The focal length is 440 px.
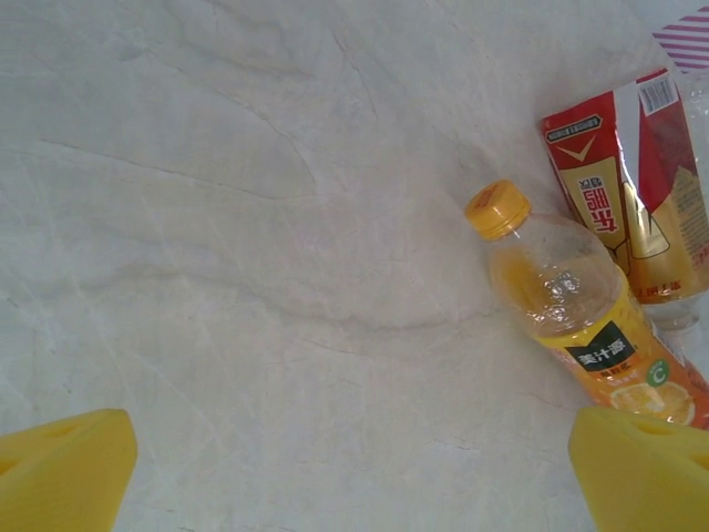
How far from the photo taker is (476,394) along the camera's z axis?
0.264 m

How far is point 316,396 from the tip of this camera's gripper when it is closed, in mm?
131

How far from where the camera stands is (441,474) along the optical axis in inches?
9.82

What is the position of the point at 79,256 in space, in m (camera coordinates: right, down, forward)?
(-0.110, -0.004, 0.177)

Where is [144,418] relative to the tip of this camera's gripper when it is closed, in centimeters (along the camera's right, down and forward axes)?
(-8.8, 2.9, 9.2)

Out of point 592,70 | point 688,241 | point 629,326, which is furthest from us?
point 592,70

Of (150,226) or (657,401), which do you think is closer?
(150,226)

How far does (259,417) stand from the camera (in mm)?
206

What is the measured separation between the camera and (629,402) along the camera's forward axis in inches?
10.03

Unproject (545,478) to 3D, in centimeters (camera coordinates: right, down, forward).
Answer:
(13.1, 13.9, 28.5)

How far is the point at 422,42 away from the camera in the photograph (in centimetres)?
25.8

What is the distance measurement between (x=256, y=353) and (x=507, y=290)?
0.489 feet

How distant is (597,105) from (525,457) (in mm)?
219

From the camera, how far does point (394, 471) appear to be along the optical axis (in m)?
0.236

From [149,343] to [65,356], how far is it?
31mm

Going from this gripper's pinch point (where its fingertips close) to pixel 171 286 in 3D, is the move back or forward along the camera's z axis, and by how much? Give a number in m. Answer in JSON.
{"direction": "forward", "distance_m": 0.099}

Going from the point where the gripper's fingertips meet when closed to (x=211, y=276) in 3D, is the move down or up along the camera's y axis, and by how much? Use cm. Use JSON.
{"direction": "up", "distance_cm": 3.1}

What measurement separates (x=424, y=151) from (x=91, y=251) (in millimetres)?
180

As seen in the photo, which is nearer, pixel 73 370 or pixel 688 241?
pixel 73 370

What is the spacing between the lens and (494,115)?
11.05 inches

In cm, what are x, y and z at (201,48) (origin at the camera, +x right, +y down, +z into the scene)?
(-6.9, -10.3, 20.2)

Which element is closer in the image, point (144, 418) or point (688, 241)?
point (144, 418)

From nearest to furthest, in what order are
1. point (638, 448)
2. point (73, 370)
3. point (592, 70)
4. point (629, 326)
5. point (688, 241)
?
1. point (638, 448)
2. point (73, 370)
3. point (629, 326)
4. point (688, 241)
5. point (592, 70)

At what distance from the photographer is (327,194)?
22.7 cm

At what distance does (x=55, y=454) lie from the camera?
2.74 inches

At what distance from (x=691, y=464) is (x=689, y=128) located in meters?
0.433

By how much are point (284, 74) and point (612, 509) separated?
21.5 cm
